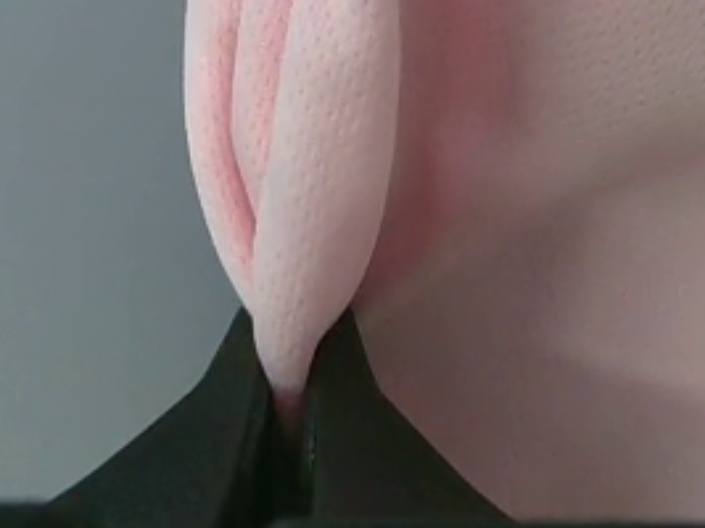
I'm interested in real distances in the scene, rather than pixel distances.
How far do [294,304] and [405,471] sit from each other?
38mm

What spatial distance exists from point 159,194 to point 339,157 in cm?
10.4

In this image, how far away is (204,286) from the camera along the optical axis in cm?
23.2

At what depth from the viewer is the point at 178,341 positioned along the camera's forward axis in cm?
23.6

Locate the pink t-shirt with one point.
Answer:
(627, 130)

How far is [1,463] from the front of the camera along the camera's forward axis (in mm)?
227

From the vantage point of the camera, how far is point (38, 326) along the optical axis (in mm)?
214

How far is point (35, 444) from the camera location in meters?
0.230

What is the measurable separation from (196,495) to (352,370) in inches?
1.41

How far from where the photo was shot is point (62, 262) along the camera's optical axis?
0.210 metres

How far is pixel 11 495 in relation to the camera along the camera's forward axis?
0.768 feet

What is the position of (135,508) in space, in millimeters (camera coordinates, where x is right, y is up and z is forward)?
(-16, -18, 78)

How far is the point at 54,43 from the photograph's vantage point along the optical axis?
0.184 m

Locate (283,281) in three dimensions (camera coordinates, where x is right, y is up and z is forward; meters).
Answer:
(-0.008, -0.002, 0.120)

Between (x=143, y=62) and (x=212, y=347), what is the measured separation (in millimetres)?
75
